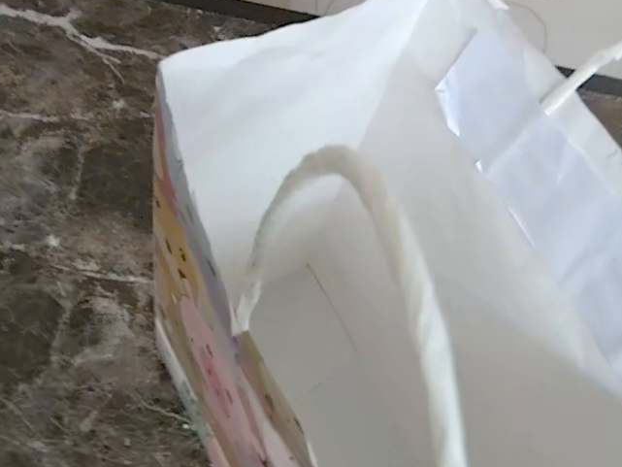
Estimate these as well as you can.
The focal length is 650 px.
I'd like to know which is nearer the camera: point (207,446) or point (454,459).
point (454,459)
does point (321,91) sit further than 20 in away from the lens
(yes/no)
no
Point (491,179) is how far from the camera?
9 in
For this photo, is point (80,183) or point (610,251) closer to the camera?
point (610,251)
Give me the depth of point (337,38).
8 in
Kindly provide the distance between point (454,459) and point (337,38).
6 in
